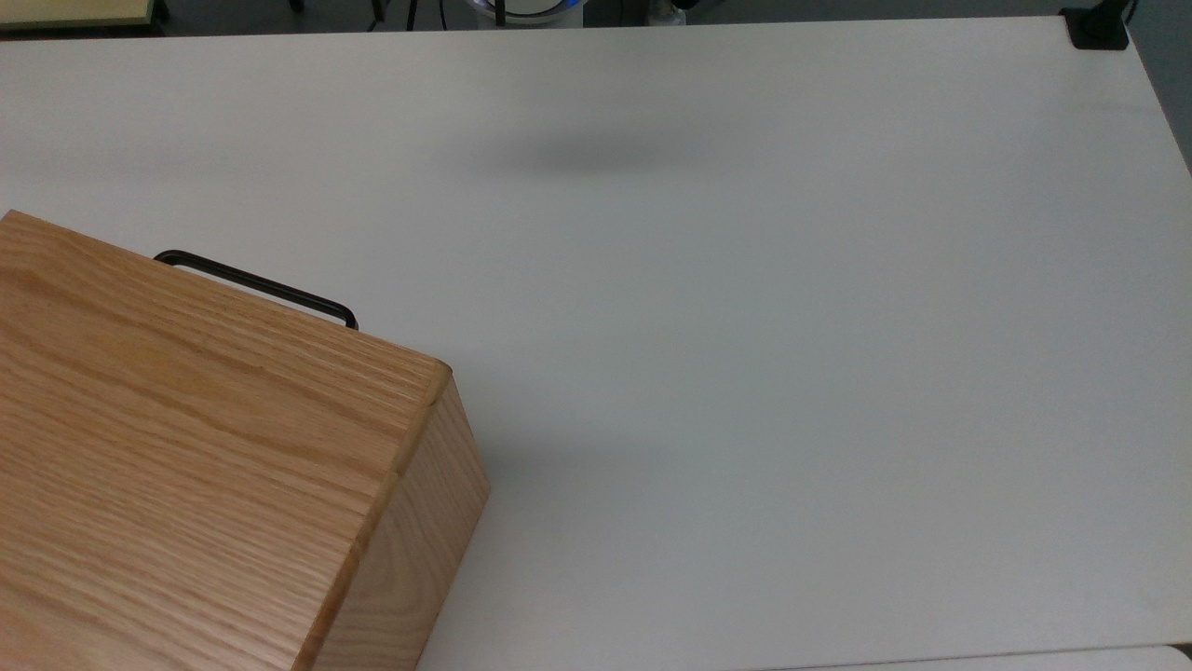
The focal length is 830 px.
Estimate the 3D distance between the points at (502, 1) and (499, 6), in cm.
0.5
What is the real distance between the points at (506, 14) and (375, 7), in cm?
9.9
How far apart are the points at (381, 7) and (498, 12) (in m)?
0.09
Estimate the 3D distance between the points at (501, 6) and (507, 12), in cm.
1.1
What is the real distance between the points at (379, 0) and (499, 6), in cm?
9.1
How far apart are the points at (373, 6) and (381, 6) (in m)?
0.008
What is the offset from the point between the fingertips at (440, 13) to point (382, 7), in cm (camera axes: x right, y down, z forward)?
-4.3, 0.0, -1.0
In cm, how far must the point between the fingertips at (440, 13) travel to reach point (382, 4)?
4.4
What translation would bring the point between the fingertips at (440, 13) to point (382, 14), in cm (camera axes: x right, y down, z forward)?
-4.3, 0.4, -1.0
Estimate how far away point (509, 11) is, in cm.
64.4
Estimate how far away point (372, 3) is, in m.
0.63
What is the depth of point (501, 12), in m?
0.64
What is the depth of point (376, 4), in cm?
63.0
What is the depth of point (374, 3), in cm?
62.8
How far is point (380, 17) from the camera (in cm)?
64.1
